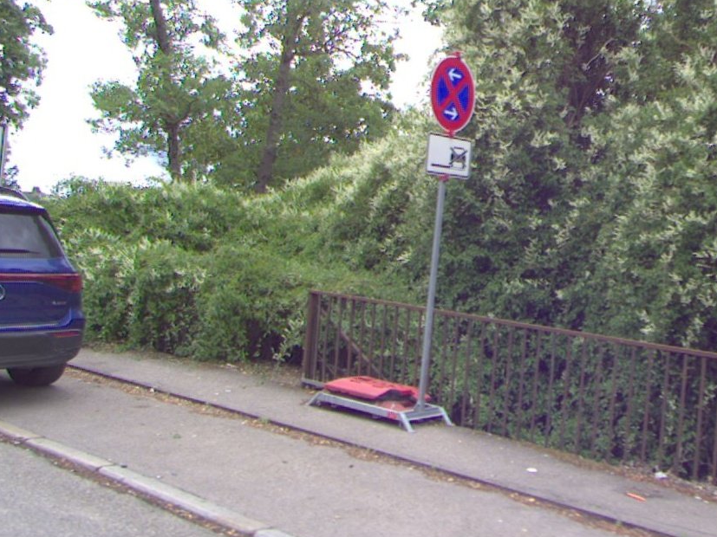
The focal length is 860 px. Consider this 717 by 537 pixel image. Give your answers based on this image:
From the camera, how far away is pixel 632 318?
7.87 m

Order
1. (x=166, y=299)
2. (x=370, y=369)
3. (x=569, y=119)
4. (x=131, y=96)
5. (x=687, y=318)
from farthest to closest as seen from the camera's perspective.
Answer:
(x=131, y=96), (x=569, y=119), (x=166, y=299), (x=370, y=369), (x=687, y=318)

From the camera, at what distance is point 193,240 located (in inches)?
482

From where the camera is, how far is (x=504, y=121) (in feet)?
31.5

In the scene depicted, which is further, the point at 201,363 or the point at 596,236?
the point at 201,363

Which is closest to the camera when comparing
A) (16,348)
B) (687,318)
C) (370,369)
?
(16,348)

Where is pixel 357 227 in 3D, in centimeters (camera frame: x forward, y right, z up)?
(1188, 2, 53)

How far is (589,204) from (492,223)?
1.11m

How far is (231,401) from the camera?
25.8 feet

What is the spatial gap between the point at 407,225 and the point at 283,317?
7.04 feet

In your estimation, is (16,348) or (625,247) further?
(625,247)

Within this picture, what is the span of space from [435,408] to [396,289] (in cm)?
136

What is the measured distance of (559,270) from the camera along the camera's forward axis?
9393 mm

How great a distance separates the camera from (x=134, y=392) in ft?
27.1

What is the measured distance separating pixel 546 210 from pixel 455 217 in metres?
1.21

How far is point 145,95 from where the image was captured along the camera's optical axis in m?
16.3

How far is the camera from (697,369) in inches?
285

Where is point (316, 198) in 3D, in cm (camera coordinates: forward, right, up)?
(1369, -59, 104)

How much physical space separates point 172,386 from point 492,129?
4.47m

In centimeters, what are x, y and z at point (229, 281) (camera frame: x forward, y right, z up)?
(995, -138, -15)

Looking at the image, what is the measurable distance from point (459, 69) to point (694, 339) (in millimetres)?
3051

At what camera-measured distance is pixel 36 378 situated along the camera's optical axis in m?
7.97

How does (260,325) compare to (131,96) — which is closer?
(260,325)
